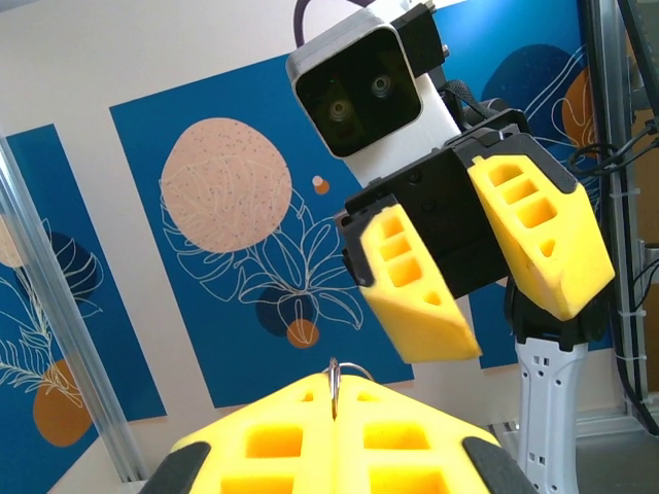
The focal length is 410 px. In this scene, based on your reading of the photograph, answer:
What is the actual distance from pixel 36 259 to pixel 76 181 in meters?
0.171

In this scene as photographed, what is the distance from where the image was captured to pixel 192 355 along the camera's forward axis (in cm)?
81.7

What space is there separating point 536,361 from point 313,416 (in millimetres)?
442

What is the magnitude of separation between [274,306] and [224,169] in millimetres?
267

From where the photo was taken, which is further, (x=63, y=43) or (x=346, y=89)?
(x=63, y=43)

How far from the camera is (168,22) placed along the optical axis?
2.117ft

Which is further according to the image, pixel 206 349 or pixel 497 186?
pixel 206 349

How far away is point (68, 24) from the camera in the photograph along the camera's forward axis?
66.1 centimetres

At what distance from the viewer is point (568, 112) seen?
2.049 ft

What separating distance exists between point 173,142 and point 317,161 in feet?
0.835

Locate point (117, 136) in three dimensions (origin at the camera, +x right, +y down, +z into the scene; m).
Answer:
(-0.373, -0.194, 0.707)

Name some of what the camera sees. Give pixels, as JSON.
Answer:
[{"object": "keyring", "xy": [333, 377]}]

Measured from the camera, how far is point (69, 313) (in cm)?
80.1

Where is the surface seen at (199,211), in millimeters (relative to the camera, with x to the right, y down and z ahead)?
(-237, -63, 732)

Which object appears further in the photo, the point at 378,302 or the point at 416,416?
the point at 378,302

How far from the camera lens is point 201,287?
2.538 ft

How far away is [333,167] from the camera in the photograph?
684 millimetres

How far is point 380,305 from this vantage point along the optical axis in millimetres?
134
